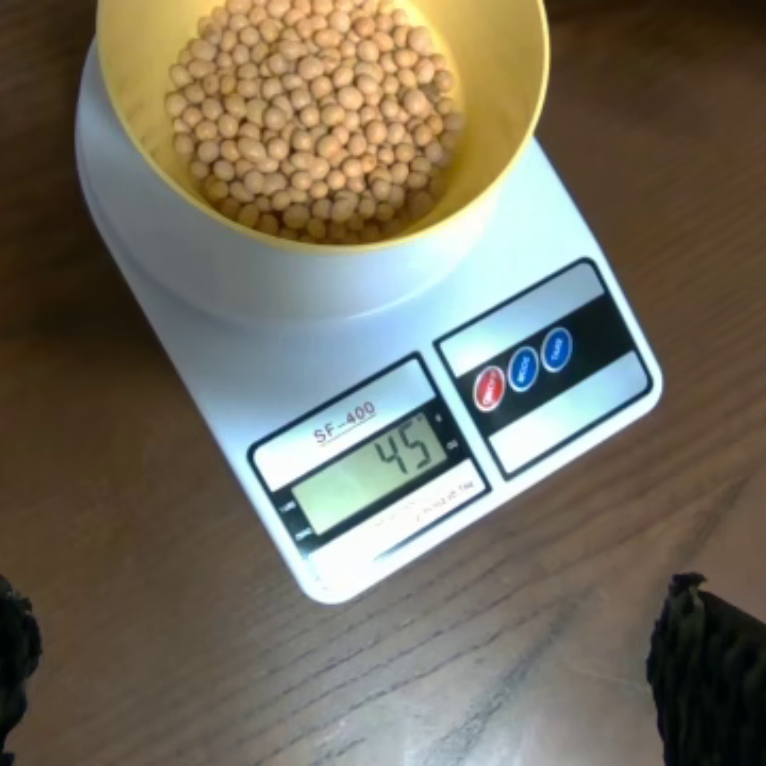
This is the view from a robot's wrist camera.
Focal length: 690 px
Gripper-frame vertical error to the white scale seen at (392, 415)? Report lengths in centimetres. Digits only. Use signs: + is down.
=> 4.1
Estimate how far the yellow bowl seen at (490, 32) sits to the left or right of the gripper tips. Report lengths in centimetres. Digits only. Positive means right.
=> 4.2
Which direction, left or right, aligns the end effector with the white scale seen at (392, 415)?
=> right
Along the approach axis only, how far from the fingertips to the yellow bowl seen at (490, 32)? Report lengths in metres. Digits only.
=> 0.161
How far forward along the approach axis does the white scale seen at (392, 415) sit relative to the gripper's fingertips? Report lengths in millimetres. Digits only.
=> 135
